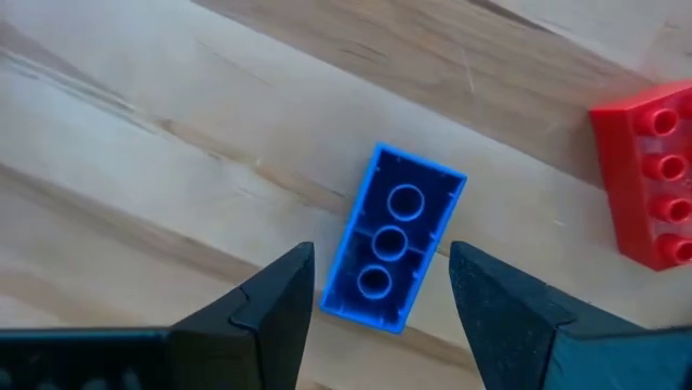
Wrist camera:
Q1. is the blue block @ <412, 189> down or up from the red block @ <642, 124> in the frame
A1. Down.

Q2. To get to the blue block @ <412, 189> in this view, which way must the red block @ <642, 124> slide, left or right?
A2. Left.

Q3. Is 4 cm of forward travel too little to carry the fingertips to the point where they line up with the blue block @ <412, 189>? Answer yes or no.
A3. No.

